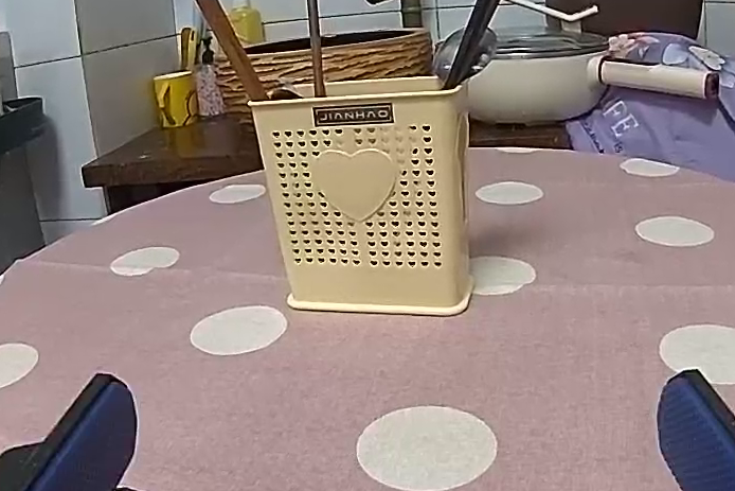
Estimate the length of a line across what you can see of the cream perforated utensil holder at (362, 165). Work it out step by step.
True size ≈ 13.3 cm
Opposite edges: (272, 203), (464, 194)
Size in the image = √((464 - 272)² + (203 - 194)²) = 192 px
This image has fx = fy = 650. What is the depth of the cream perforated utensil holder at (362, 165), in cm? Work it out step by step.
Distance = focal length × true size / size in the image = 650 × 13.3 / 192 = 45.0 cm
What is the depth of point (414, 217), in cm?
42.7
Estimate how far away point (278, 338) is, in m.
0.431
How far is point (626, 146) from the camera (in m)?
0.902
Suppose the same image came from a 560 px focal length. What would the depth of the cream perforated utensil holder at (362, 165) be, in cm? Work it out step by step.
Distance = focal length × true size / size in the image = 560 × 13.3 / 192 = 38.8 cm
